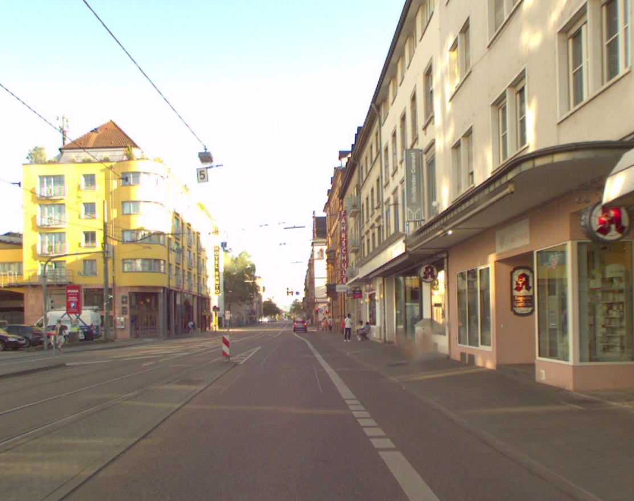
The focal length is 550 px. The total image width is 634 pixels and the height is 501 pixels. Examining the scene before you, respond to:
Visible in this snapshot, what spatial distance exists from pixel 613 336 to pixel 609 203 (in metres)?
6.27

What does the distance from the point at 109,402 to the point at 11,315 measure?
49.0m

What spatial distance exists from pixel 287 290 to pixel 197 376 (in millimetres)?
64043

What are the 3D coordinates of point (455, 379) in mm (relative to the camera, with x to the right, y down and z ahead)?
(3167, 2954, 12651)

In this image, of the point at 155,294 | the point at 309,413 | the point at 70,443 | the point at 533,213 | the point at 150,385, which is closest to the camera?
the point at 70,443

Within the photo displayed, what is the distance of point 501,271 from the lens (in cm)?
1406

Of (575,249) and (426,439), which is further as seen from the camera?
(575,249)

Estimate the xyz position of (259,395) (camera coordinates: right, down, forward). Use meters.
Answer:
(-1.15, 2.87, 10.65)

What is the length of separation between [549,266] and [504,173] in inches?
111

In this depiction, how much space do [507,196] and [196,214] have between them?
67.4m

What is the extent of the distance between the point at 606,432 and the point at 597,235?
2672mm

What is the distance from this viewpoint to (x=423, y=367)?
1574cm

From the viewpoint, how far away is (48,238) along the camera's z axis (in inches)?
2055

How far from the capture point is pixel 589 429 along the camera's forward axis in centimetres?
686

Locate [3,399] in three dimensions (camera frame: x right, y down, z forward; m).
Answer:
(-6.74, 3.15, 11.12)

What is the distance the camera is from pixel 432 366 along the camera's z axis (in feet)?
50.9

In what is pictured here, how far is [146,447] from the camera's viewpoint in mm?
6280

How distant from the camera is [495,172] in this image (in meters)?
9.49

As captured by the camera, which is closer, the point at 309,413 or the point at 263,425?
the point at 263,425

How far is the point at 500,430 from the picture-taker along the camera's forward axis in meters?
7.26

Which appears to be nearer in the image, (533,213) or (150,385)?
(533,213)

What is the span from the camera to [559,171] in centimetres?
905

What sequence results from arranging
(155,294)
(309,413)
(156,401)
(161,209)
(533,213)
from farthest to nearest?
(155,294), (161,209), (533,213), (156,401), (309,413)
